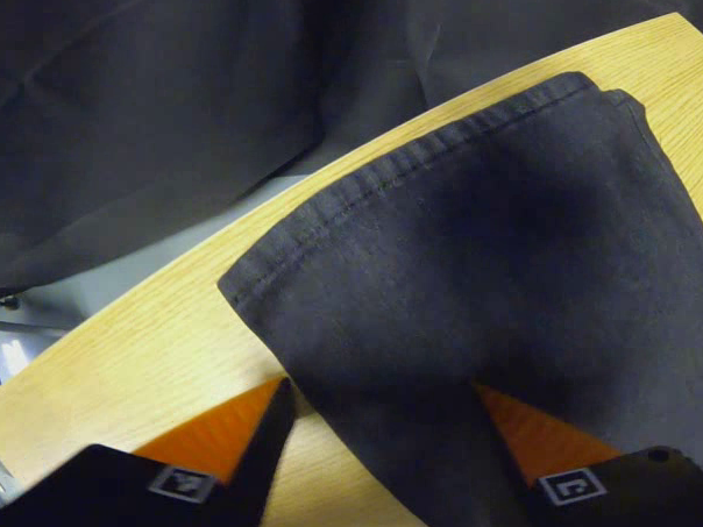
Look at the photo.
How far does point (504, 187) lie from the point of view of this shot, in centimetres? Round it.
The camera is 13 centimetres from point (504, 187).
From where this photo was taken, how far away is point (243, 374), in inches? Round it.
5 inches or so.
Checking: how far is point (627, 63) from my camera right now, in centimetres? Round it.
I'd say 13 centimetres.
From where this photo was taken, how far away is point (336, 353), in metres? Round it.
Roughly 0.13 metres.
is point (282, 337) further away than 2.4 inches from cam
yes
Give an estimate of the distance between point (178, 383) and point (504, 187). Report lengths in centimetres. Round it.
Just about 16 centimetres.
